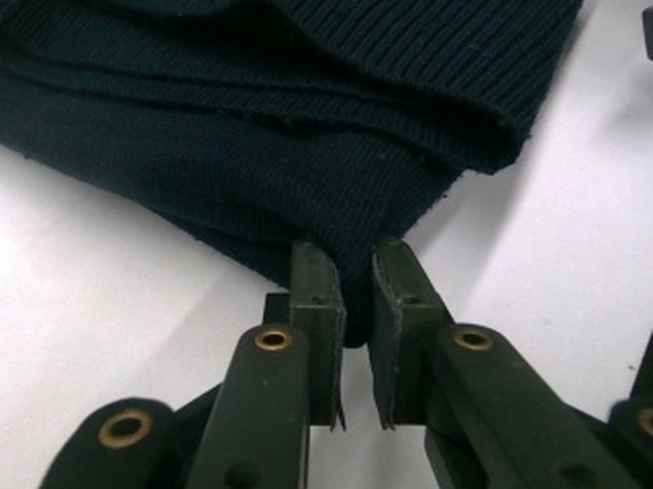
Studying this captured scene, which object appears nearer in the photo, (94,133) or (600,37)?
(94,133)

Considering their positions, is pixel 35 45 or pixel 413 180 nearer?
pixel 413 180

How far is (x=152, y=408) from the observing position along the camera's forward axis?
58mm

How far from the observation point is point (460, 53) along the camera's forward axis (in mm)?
102

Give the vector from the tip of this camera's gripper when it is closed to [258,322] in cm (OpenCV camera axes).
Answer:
(-2.2, 1.4, 0.7)

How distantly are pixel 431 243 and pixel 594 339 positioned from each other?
51mm

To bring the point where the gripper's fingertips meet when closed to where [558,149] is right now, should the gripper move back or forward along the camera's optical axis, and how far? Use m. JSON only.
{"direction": "forward", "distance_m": 0.044}

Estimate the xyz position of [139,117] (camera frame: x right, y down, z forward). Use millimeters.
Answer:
(-50, -34, 117)

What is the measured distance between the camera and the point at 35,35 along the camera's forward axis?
135 mm

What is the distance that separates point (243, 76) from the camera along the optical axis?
0.113m

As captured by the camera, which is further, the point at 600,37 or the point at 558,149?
the point at 600,37

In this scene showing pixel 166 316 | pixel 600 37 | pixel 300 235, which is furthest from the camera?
pixel 600 37

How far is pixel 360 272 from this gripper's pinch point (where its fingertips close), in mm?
22

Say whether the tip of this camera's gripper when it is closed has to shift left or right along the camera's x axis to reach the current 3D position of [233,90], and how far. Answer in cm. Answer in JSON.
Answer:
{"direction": "left", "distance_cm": 2.8}

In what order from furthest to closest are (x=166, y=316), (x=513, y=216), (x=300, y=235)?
(x=513, y=216), (x=166, y=316), (x=300, y=235)

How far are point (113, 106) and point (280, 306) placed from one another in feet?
0.264

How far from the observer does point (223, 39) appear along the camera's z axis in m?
0.123

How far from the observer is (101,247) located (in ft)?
0.424

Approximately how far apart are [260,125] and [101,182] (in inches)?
1.86

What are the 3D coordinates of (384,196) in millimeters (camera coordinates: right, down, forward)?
(13, -11, 100)

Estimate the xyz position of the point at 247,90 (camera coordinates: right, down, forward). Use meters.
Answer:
(-0.020, -0.040, 0.113)

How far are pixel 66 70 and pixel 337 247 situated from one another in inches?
4.16

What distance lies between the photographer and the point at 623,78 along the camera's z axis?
0.177 metres

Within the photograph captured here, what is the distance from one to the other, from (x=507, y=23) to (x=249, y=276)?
0.089 metres

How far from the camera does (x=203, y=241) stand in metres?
0.129

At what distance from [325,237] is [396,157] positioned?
0.087 ft

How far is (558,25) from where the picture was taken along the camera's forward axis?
4.22 inches
